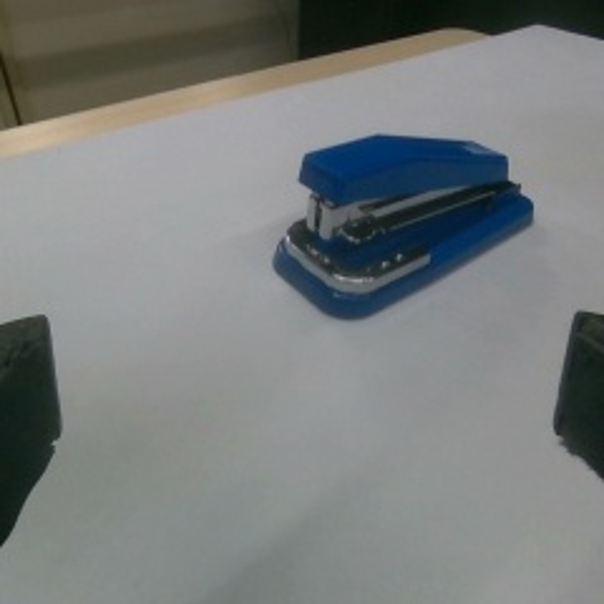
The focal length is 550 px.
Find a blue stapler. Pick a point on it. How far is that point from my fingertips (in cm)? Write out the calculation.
Where the fingertips would meet: pixel (298, 338), depth ≈ 11.4 cm
Blue stapler: pixel (416, 202), depth ≈ 24.1 cm
Ahead = object depth - fingertip depth = 24.1 - 11.4 = 12.7 cm
Right of the fingertips ≈ 6.3 cm
Down from the fingertips ≈ -5.2 cm
Straight-line distance = √(ahead² + right² + down²) = √(12.7² + 6.3² + (-5.2)²) = 15.1 cm
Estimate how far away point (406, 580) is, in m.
0.148
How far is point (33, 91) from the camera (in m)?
1.366
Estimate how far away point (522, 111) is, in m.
0.389
